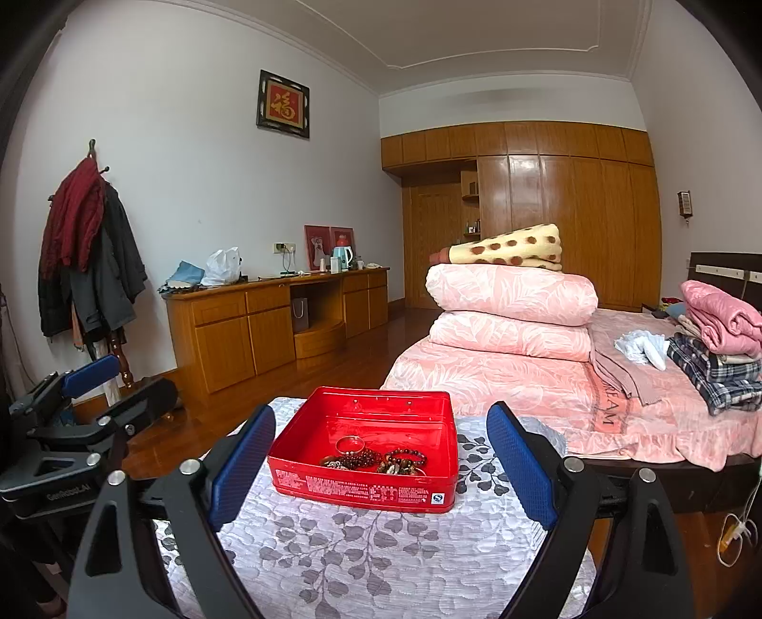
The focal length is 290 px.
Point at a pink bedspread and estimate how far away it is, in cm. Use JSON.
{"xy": [461, 329], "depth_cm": 106.0}
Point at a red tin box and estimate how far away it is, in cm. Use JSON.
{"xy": [390, 420], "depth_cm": 53.5}
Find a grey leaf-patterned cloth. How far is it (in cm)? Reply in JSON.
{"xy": [305, 559], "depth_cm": 23.8}
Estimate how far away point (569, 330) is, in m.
0.889
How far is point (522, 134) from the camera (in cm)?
267.2
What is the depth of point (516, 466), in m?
0.092
